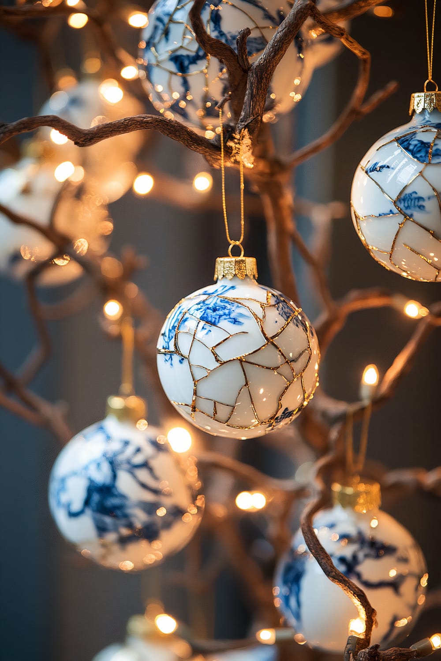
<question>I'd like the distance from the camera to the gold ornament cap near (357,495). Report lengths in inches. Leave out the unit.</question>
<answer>19.9</answer>
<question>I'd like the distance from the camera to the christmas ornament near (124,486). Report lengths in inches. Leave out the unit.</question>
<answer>19.6</answer>
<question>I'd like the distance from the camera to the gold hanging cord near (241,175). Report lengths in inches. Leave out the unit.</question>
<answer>17.3</answer>
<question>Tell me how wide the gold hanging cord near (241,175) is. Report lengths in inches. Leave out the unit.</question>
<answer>0.4</answer>
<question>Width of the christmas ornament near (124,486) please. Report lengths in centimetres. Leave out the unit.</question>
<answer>7.9</answer>
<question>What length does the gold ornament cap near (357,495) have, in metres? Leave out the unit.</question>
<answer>0.026</answer>
